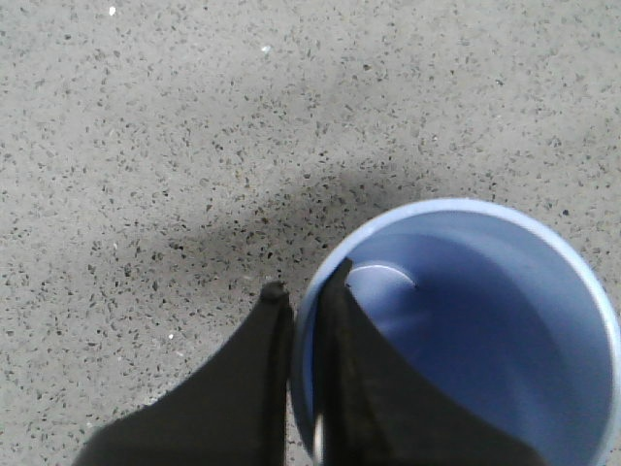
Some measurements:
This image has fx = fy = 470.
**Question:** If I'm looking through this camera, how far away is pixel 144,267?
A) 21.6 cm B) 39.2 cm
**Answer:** A

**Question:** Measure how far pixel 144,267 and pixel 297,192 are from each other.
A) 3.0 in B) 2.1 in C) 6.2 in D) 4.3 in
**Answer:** A

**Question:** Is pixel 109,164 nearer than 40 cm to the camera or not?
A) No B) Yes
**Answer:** B

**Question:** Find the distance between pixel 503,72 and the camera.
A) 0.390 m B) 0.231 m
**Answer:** B

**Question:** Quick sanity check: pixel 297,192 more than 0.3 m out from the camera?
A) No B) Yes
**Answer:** A

